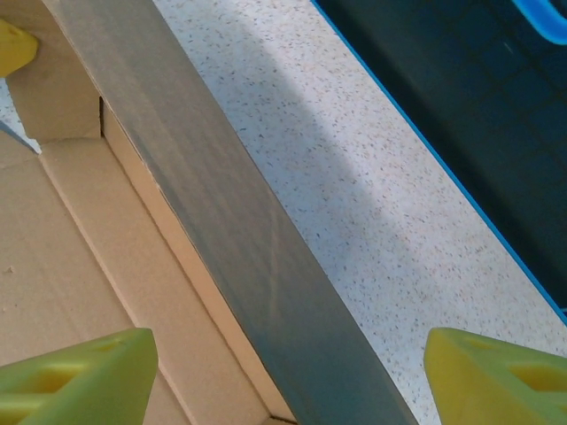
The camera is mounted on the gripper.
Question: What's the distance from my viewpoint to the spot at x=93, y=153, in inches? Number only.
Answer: 11.1

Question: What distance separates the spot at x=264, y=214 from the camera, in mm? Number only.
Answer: 129

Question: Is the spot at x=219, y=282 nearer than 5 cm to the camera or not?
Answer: No.

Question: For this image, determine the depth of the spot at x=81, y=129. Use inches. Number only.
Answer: 10.5

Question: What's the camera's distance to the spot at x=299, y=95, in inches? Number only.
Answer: 14.4

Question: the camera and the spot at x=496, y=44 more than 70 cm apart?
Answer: No.

